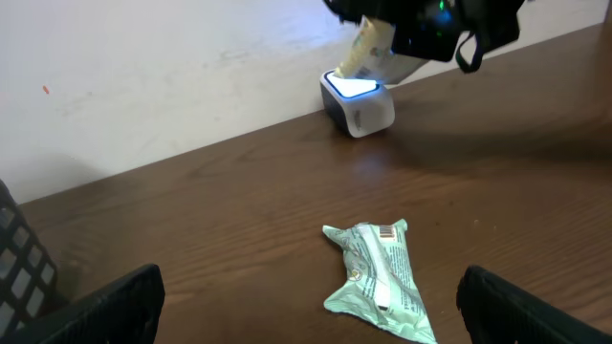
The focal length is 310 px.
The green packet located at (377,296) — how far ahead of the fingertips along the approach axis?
0.095 m.
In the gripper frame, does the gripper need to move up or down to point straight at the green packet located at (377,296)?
Down.
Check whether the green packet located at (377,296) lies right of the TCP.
Yes.
